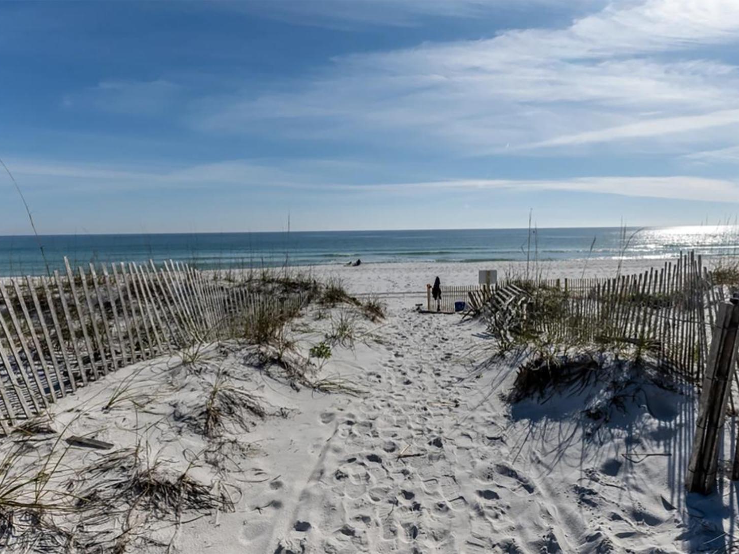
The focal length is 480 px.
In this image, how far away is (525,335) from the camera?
6330 millimetres

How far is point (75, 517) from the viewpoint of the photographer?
9.76ft

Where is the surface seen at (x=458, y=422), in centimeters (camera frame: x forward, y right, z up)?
(454, 87, -141)

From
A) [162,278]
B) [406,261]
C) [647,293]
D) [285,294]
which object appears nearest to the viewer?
[647,293]

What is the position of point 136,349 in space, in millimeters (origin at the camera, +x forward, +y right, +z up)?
(6505, -2979, -937)

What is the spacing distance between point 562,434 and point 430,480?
125cm

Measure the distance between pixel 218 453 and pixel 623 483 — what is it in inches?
119

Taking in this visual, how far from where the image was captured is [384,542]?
9.35 feet

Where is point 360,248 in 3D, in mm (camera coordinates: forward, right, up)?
(64175, -1015, 3730)

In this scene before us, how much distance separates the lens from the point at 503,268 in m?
31.6

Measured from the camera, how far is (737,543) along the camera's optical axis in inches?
89.0

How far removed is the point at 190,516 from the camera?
3122 millimetres

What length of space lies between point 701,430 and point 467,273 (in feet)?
88.2

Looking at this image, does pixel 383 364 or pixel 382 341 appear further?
pixel 382 341

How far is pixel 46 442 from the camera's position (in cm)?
374

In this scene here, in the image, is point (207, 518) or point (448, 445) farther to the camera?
point (448, 445)

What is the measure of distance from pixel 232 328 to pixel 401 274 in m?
21.8

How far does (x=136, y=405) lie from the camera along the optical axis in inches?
175

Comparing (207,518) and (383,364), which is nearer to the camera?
(207,518)

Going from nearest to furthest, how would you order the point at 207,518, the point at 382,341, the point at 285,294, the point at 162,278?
1. the point at 207,518
2. the point at 162,278
3. the point at 382,341
4. the point at 285,294

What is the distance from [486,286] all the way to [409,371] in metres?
5.67

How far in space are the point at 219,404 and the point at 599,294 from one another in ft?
15.1

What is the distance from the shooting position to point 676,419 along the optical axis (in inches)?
144
